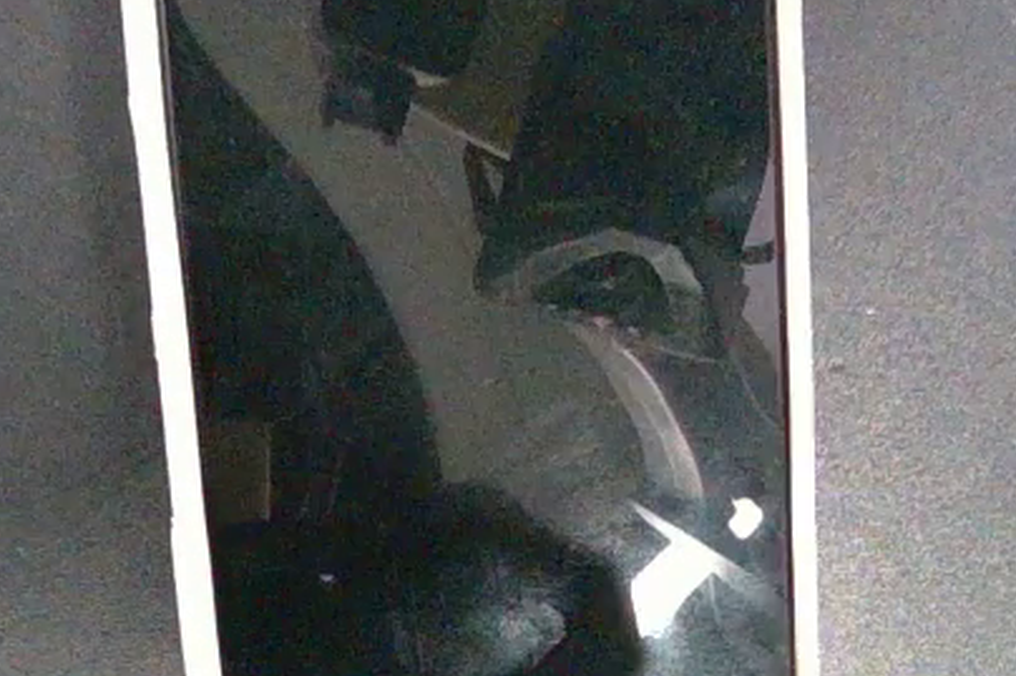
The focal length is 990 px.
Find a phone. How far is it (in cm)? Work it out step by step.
Position in the image: (471, 114)
Endpoints: (163, 421), (811, 396)
Size in pixels = √((811 - 163)² + (421 - 396)²) = 648 px
Actual size ≈ 8.0 cm
Depth = focal length · actual size / size in pixels = 990 · 8.0 / 648 = 12.2 cm
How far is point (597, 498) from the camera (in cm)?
11.9
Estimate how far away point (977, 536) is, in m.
0.137
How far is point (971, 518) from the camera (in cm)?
13.6
